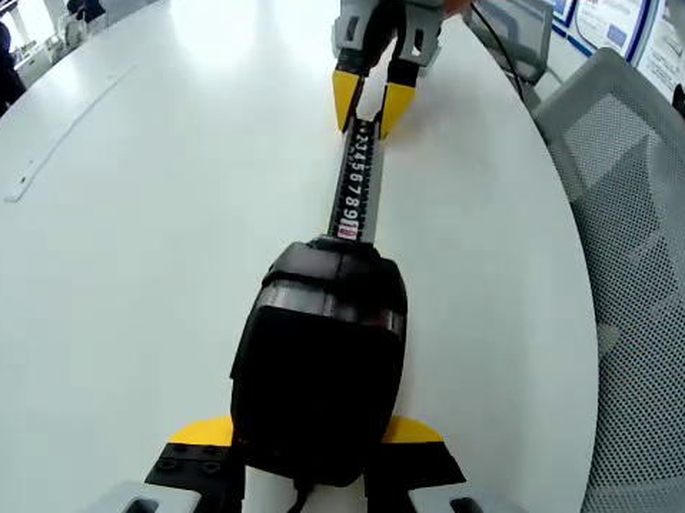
Euclidean the surface at column 505, row 136–the surface at column 125, row 59	649 mm
relative depth the surface at column 283, row 135 wrt the blade located at column 355, row 187	43 mm
farther from lens, the surface at column 125, row 59 or the surface at column 193, row 307	the surface at column 125, row 59
